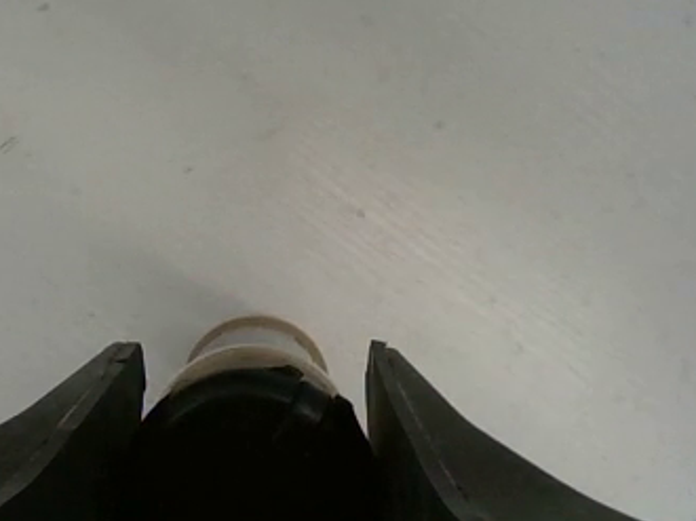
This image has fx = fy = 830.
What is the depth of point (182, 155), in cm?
26.6
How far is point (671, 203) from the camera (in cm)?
27.4
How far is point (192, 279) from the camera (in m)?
0.267
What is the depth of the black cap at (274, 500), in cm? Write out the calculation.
Real size ≈ 3.7 cm
Endpoints: (119, 500), (376, 500)
Size in pixels = 376 - 119 = 257 px
Distance = focal length × real size / size in pixels = 830 × 3.7 / 257 = 11.9 cm
